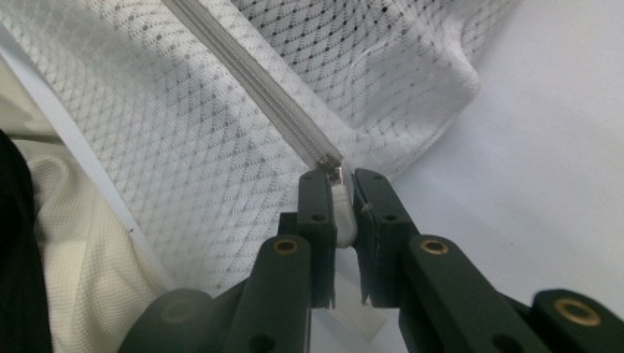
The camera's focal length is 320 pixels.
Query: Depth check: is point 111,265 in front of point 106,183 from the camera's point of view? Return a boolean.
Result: False
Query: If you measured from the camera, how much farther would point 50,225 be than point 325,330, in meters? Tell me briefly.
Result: From the viewpoint, point 50,225 is farther than point 325,330 by approximately 0.104 m.
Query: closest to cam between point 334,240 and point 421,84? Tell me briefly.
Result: Of point 334,240 and point 421,84, nearest the camera position is point 334,240.
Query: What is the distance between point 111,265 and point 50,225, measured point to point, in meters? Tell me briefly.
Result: The estimated distance from point 50,225 to point 111,265 is 0.064 m.
